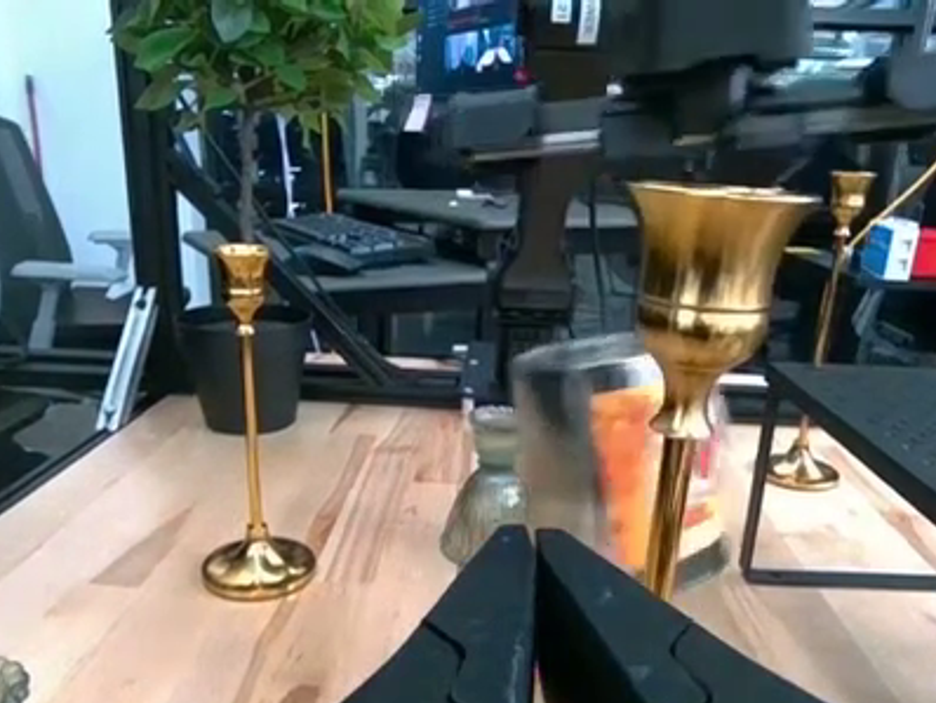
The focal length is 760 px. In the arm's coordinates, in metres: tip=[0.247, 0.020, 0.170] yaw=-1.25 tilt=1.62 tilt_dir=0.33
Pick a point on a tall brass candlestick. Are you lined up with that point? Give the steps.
Tall brass candlestick: pixel (259, 567)
Where the gripper would land if lowered vertically: below the image
Error right in the image ≈ -0.135 m
Error up in the image ≈ 0.304 m
Image right, in the arm's axes = (cos(yaw), sin(yaw)) = (cos(-1.25), sin(-1.25)) = (0.315, -0.949)
Image up, in the arm's axes = (-sin(yaw), cos(yaw)) = (0.949, 0.315)
Move = error right · image right + error up · image up = -0.135 · (0.315, -0.949) + 0.304 · (0.949, 0.315) = (0.246, 0.224) m
New position = tip + move = (0.247, 0.020) + (0.246, 0.224) = (0.493, 0.244) m
Length of the move = √(0.246² + 0.224²) = 0.333 m
Lined up (within 0.02 m)? 0.333 ≥ 0.02, so no
